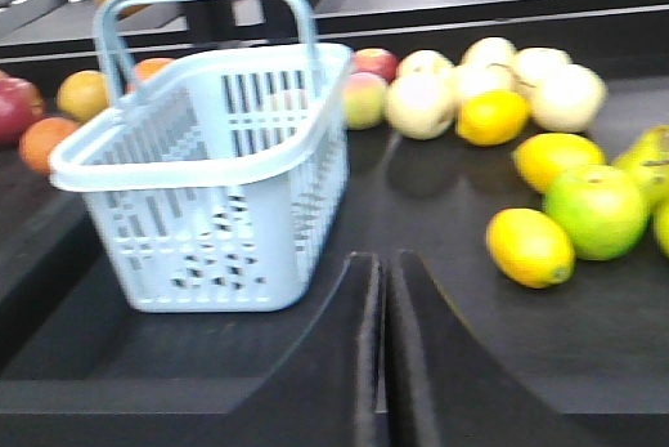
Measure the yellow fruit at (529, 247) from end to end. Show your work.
True size ≈ 7.8 cm
Opposite edges: (496, 214), (563, 281)
Size in the image = √((563 − 496)² + (281 − 214)²) = 95 px
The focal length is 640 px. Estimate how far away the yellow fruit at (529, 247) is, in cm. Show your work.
Distance from the camera = focal length × true size ÷ size in the image = 640 × 7.8 ÷ 95 = 52.5 cm
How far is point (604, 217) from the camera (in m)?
0.504
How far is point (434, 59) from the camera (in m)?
0.861
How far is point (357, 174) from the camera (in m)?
0.735
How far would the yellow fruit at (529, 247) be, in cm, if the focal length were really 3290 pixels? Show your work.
Distance from the camera = focal length × true size ÷ size in the image = 3290 × 7.8 ÷ 95 = 270.1 cm
